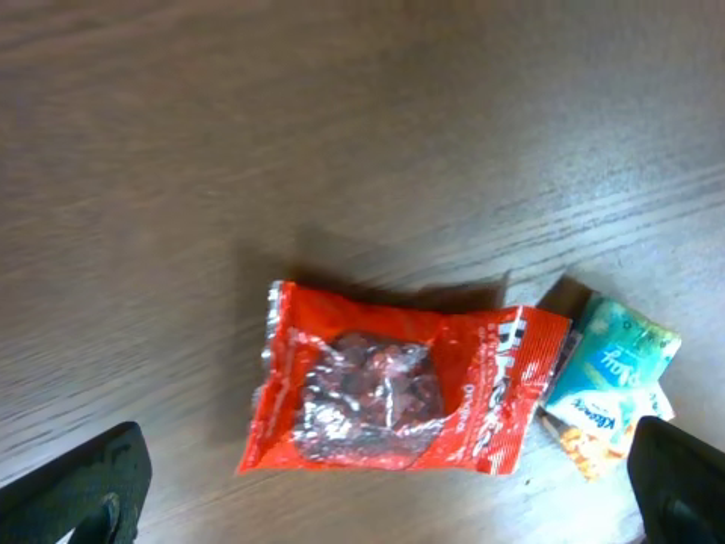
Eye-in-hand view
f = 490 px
The approach depth from the fingertips to the red bag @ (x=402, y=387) is about thirteen centimetres.
